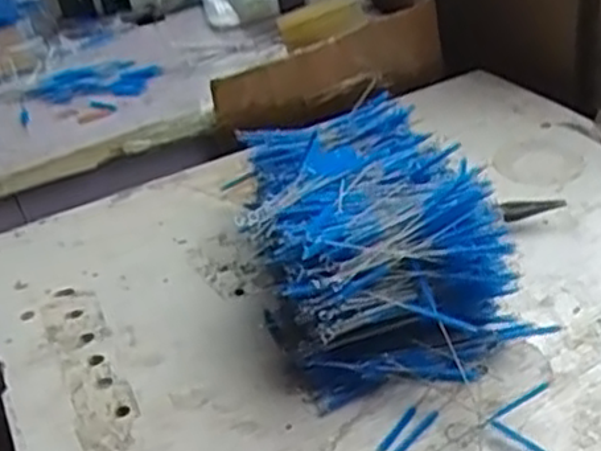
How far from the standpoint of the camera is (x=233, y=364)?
2.091 ft

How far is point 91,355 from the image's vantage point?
68.1cm

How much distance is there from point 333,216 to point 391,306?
8.4cm

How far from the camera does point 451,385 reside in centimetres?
57.0

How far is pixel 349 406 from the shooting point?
0.576 m

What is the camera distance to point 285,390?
23.69 inches

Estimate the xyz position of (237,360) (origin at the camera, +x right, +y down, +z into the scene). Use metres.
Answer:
(-0.047, 0.102, 0.639)

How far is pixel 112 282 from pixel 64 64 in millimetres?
552

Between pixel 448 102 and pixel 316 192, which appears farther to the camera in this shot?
pixel 448 102

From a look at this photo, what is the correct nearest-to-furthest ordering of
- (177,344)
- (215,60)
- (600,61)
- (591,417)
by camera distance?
(591,417) → (177,344) → (600,61) → (215,60)

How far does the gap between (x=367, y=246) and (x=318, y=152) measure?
0.154m

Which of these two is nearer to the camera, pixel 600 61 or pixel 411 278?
pixel 411 278

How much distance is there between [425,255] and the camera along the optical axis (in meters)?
0.563

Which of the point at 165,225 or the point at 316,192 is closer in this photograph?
the point at 316,192

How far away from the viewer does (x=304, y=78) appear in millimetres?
964

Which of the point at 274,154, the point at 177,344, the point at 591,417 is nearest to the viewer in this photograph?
the point at 591,417

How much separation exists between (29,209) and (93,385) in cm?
32.4

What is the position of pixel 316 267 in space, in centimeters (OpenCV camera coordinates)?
(1.1, 2.9, 57.3)

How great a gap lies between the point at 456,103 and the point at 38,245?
474mm

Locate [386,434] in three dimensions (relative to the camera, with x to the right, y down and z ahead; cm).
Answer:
(5.6, 13.7, 54.5)

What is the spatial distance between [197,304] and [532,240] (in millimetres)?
288

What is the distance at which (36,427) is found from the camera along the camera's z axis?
619 millimetres

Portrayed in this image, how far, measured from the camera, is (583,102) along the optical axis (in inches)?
37.63
